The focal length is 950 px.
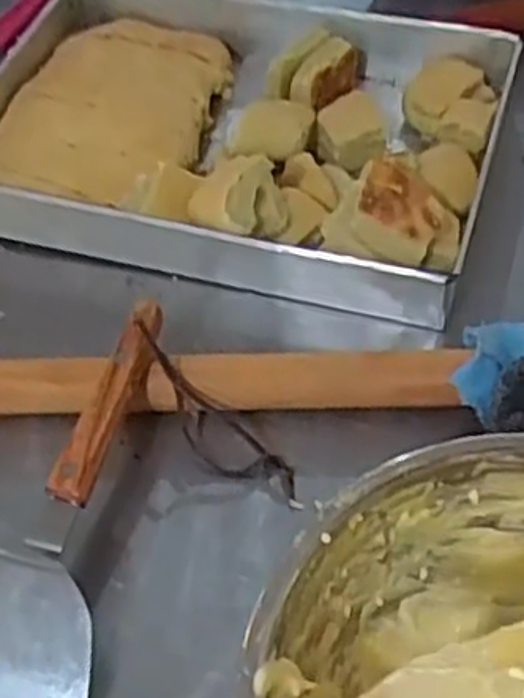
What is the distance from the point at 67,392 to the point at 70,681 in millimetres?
149

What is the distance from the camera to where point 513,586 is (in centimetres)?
38.4

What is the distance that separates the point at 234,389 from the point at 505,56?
29.3cm

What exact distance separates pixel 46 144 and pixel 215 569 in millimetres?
289

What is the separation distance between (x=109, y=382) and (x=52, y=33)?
30.2 centimetres

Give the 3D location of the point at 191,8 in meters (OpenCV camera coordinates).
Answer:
(-0.046, -0.226, 0.666)

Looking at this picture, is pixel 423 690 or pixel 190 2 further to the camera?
pixel 190 2

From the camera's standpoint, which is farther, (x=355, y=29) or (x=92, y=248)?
(x=355, y=29)

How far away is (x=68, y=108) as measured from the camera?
1.955ft

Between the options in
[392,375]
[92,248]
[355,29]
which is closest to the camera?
[392,375]

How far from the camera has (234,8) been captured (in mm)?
660

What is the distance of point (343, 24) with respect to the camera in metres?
0.626

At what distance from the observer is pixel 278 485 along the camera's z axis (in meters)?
0.462

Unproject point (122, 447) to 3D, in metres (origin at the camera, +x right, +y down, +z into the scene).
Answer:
(-0.072, 0.051, 0.489)

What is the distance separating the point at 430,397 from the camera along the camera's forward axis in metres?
0.471

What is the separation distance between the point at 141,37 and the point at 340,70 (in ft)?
0.428

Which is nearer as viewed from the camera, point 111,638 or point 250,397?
point 111,638

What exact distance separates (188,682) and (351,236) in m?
0.234

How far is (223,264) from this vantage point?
0.532m

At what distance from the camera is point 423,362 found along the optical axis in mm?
471

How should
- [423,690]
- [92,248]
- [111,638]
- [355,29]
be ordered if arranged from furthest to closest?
[355,29]
[92,248]
[111,638]
[423,690]

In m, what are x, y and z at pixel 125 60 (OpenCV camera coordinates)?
(-0.085, -0.179, 0.620)

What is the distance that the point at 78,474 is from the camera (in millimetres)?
428
